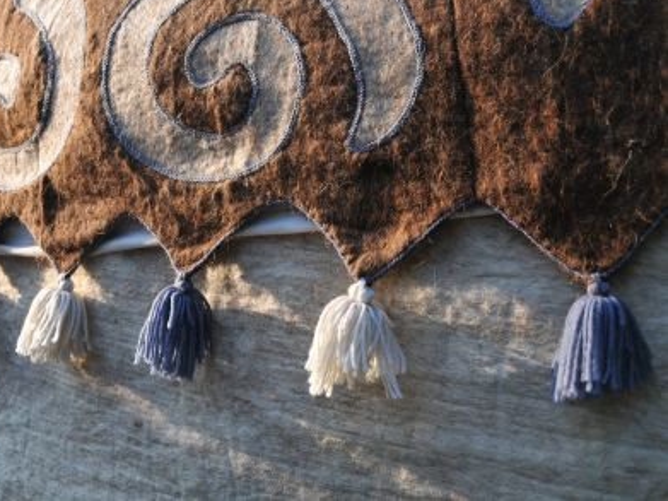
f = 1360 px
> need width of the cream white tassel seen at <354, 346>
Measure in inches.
3.0 in
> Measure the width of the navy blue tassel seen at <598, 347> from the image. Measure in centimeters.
7.4 cm
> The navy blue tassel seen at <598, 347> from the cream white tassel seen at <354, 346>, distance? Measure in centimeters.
20.7 cm
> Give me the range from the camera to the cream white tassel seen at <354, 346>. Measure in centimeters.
118.5 cm
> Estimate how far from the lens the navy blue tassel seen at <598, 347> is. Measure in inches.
43.7 in
